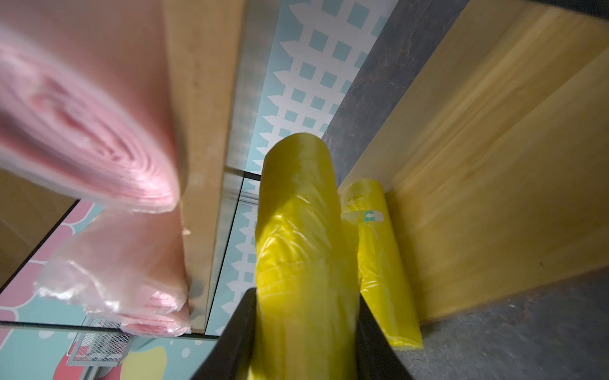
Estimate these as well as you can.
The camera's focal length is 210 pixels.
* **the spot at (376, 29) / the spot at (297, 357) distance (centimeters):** 46.9
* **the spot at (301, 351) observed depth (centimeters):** 6.8
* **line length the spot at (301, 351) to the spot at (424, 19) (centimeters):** 33.6
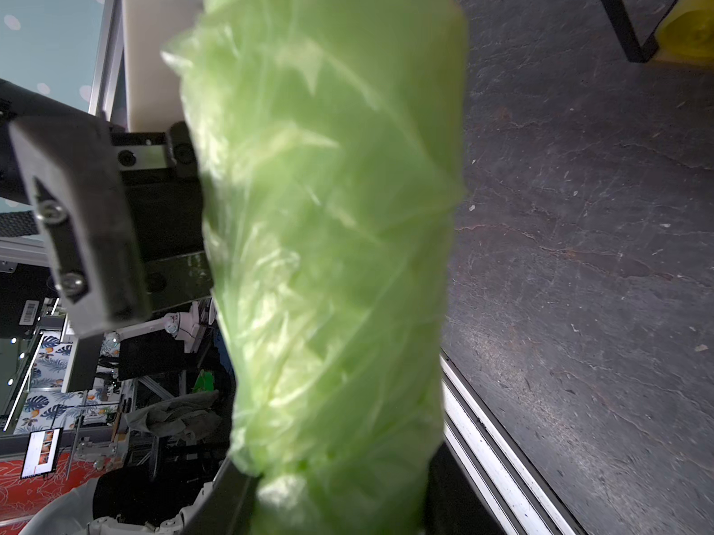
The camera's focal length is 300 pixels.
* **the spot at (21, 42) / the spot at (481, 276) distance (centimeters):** 68.9
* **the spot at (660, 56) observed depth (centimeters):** 27.3
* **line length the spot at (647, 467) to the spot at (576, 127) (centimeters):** 28.6
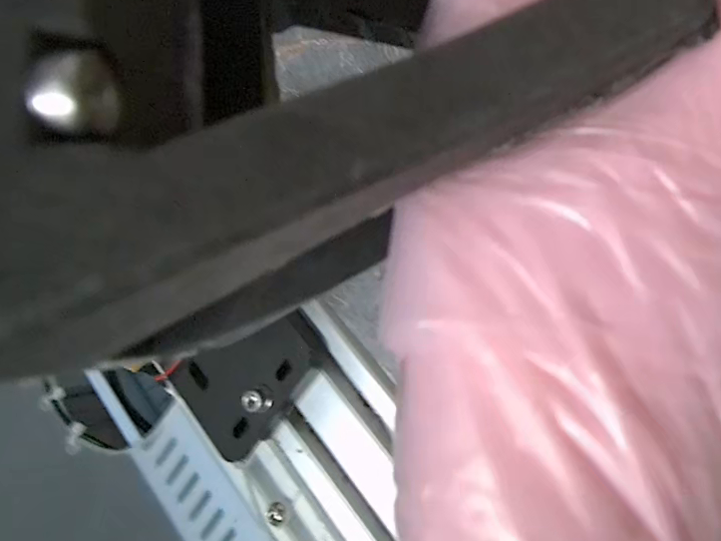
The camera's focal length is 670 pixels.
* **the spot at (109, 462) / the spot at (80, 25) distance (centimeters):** 38.7
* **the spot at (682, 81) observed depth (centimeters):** 7.1
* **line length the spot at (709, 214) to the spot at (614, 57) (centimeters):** 2.0
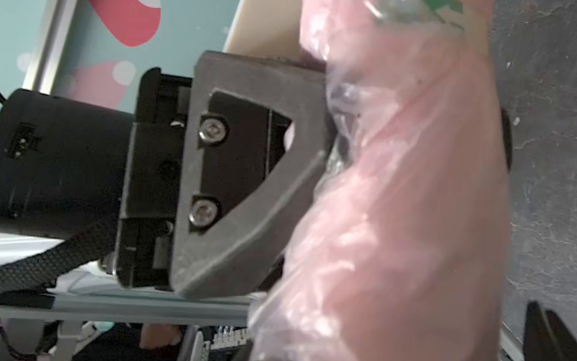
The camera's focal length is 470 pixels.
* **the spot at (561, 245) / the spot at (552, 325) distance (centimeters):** 31.0
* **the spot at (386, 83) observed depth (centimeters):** 8.0
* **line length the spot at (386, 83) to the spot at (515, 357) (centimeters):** 37.5
